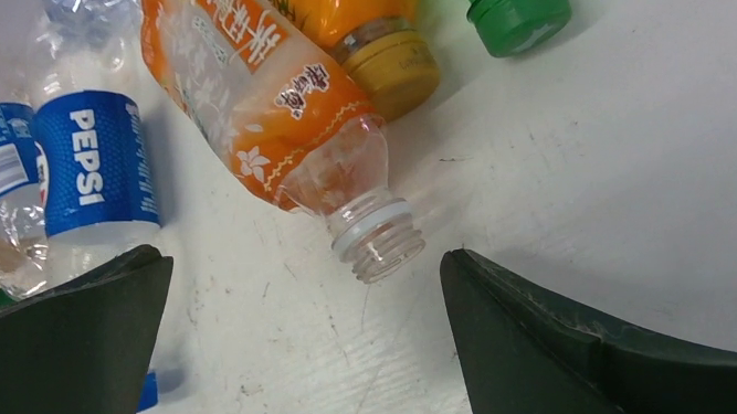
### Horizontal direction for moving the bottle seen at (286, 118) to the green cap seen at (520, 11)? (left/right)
right

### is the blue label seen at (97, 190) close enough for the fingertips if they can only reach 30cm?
yep

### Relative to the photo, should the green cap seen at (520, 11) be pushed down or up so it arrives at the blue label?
down

